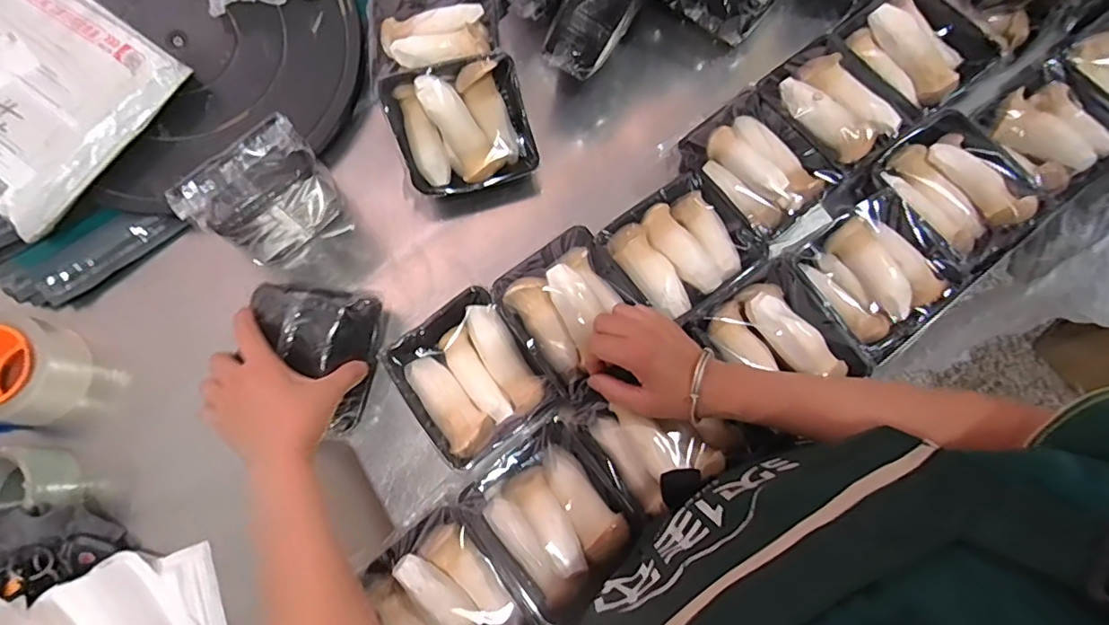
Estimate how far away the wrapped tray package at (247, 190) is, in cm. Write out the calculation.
Endpoints: (179, 218), (298, 133)
Physical size ≈ 14.6 cm
Size in the image = √((298 − 179)² + (218 − 133)²) = 146 px
Focal length ≈ 550 px
Depth = focal length × physical size / size in the image = 550 × 14.6 / 146 = 55.0 cm
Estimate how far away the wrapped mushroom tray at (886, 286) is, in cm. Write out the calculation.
Endpoints: (833, 219), (926, 323)
Physical size ≈ 13.9 cm
Size in the image = √((926 − 833)² + (323 − 219)²) = 140 px
Depth = focal length × physical size / size in the image = 550 × 13.9 / 140 = 54.6 cm
